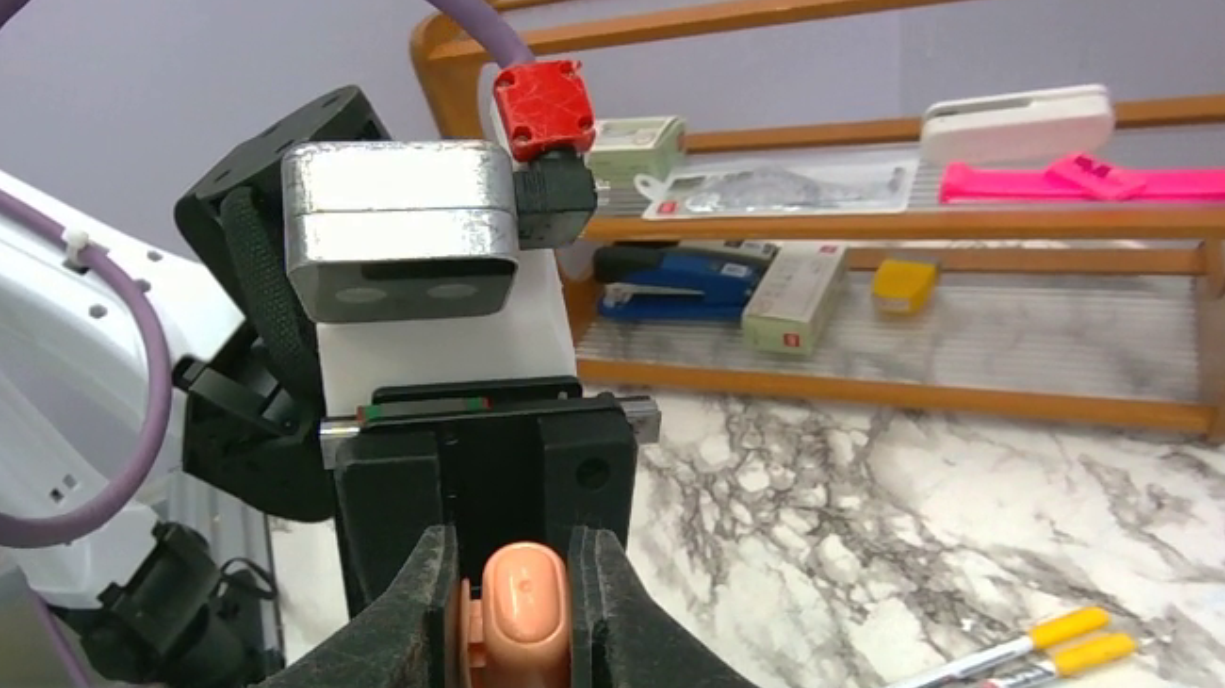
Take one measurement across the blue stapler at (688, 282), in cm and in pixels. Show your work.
True size: about 14.1 cm
Edges: (600, 282), (758, 282)
Apparent size = 758 - 600 = 158 px
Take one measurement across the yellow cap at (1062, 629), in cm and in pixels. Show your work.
True size: about 4.2 cm
Edges: (1033, 640), (1107, 613)
Apparent size = sqrt((1107 - 1033)^2 + (640 - 613)^2) = 79 px
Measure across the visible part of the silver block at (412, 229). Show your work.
True size: about 4.0 cm
Edges: (285, 234), (515, 226)
Apparent size = sqrt((515 - 285)^2 + (234 - 226)^2) = 230 px
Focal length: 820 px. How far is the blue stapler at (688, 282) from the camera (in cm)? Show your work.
Depth = focal length * true size / apparent size = 820 * 14.1 / 158 = 73.2 cm
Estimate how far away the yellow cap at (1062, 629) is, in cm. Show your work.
Depth = focal length * true size / apparent size = 820 * 4.2 / 79 = 43.6 cm
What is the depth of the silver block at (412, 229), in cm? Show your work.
Depth = focal length * true size / apparent size = 820 * 4.0 / 230 = 14.3 cm
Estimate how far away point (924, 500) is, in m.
0.53
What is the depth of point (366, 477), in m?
0.17
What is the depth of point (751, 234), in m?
0.53
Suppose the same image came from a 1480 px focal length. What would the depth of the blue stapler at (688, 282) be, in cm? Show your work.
Depth = focal length * true size / apparent size = 1480 * 14.1 / 158 = 132.1 cm
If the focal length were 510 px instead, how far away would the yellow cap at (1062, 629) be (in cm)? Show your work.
Depth = focal length * true size / apparent size = 510 * 4.2 / 79 = 27.1 cm
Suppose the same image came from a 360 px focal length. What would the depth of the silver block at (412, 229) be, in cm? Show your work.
Depth = focal length * true size / apparent size = 360 * 4.0 / 230 = 6.3 cm
